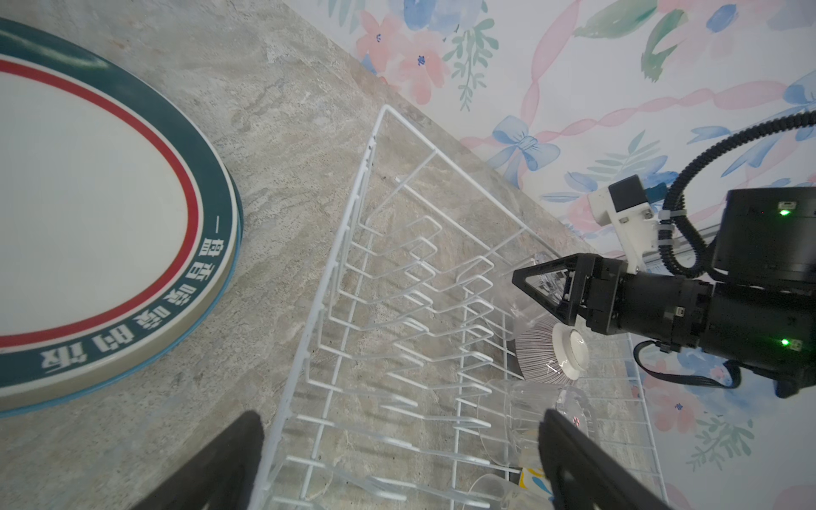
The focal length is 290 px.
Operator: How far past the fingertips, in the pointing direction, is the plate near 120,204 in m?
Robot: The along-axis distance from the fingertips to the plate near 120,204 works out to 0.122 meters.
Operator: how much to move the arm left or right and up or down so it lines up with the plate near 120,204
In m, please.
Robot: To line the gripper up with the plate near 120,204, it should move 0.181 meters left and 0.036 meters up.
